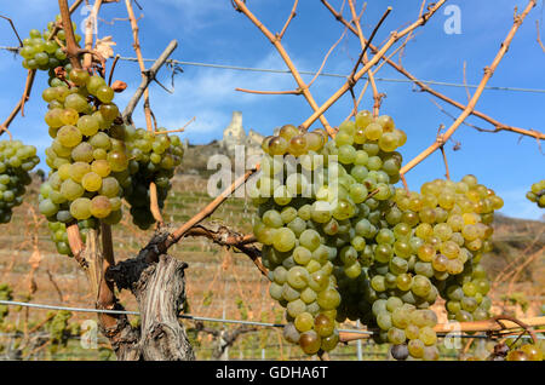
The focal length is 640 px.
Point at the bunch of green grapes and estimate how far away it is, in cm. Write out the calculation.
Location: (334, 199)
Opposite edges: (313, 351), (346, 121)
Span in pixels = sqrt((346 - 313)^2 + (351 - 121)^2) = 232 px
True span: about 15.0 cm
Depth = focal length * true span / span in pixels = 640 * 15.0 / 232 = 41.4 cm
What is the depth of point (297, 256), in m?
0.390
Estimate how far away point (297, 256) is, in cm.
39.0
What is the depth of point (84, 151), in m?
0.425
